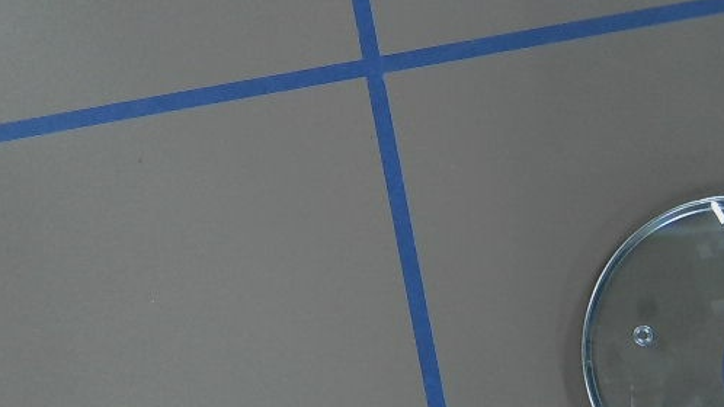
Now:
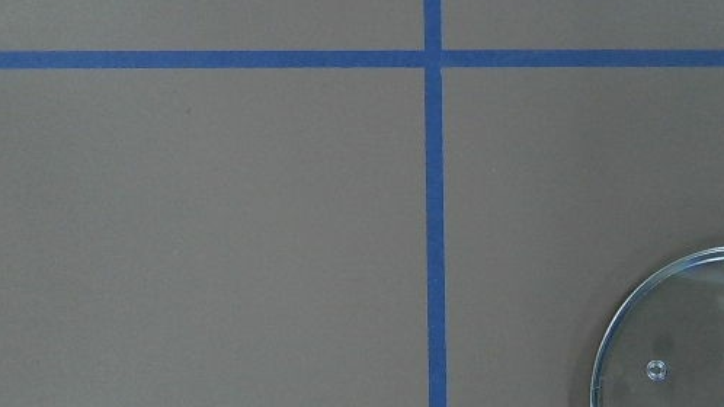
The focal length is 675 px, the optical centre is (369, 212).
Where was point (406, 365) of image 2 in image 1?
[399, 373]
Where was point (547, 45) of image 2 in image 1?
[483, 33]
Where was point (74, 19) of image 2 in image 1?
[11, 90]
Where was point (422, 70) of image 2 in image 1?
[364, 80]
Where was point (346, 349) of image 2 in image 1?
[338, 367]
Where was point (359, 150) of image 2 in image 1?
[316, 170]
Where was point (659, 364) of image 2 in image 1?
[645, 329]
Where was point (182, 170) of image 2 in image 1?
[145, 221]
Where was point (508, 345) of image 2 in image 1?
[495, 335]
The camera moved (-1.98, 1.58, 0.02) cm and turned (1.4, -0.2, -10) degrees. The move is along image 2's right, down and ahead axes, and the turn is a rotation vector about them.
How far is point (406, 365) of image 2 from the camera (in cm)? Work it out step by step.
Same point in image 1: (399, 373)
Lens distortion: small
Without the rotation = (399, 373) rotated by (-1.4, 0.2, 10) degrees = (372, 393)
Shift in x = 372 − 406 = -34 px
Pixels from centre = 372 − 369 = 3 px
Depth = (focal length × move right − pixels from centre × move ahead) / shift = (675 × (-1.98) − 3 × 0.02) / (-34) = (-1336.5 − 0.06) / (-34) = -1336.56 / (-34) = 39.3 cm
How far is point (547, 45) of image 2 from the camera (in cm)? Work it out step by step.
Same point in image 1: (483, 33)
Lens distortion: small
Without the rotation = (483, 33) rotated by (-1.4, 0.2, 10) degrees = (513, 73)
Shift in x = 513 − 547 = -34 px
Pixels from centre = 513 − 369 = 144 px
Depth = (focal length × move right − pixels from centre × move ahead) / shift = (675 × (-1.98) − 144 × 0.02) / (-34) = (-1336.5 − 2.88) / (-34) = -1339.38 / (-34) = 39.4 cm
